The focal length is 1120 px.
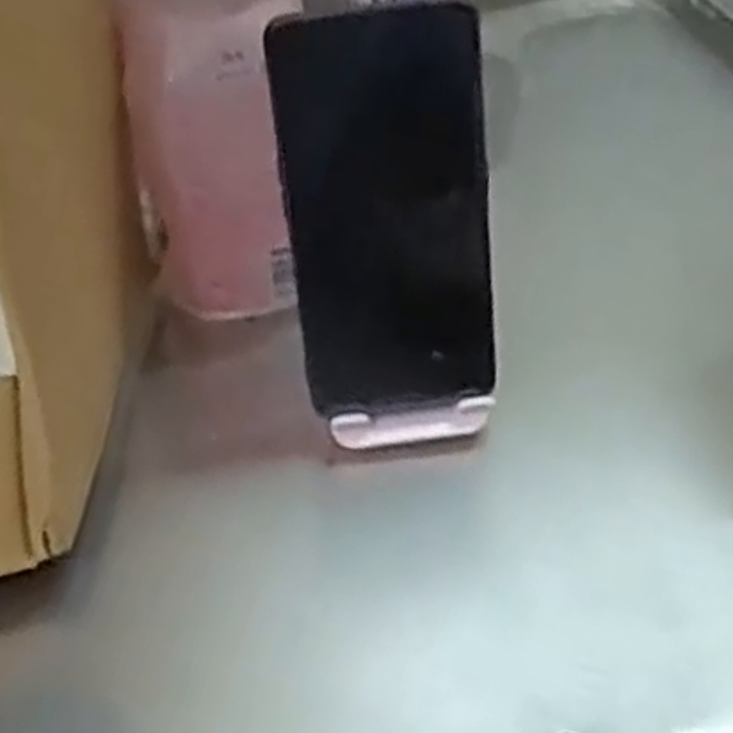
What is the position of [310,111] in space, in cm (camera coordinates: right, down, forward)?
(-2.0, -9.2, 39.9)

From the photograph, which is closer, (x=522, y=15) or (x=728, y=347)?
(x=728, y=347)

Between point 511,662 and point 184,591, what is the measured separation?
0.457 feet

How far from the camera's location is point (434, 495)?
0.481 m

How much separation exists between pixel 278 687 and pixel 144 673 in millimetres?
56

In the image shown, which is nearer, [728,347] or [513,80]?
[728,347]

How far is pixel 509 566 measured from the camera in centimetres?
47.6

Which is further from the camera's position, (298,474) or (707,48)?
(707,48)

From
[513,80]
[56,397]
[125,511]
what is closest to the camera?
[56,397]

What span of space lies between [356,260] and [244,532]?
129 millimetres

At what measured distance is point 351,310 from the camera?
441mm

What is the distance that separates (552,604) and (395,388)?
11.1cm

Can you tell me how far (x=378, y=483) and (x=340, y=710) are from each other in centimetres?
9.6

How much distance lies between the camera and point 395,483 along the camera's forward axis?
481mm

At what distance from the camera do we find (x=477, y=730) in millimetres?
467

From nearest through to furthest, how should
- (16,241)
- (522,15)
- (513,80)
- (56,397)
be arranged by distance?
(16,241) → (56,397) → (513,80) → (522,15)

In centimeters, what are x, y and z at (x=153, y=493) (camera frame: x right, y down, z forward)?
(-8.9, 5.3, 46.8)

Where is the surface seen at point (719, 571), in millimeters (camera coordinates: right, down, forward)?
(140, 81, 451)

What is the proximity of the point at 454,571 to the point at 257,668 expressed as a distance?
93mm

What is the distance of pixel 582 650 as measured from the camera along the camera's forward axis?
0.464 metres

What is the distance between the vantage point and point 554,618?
18.47 inches

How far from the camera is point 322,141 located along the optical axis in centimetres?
40.5

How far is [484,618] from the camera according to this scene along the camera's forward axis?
0.475 metres
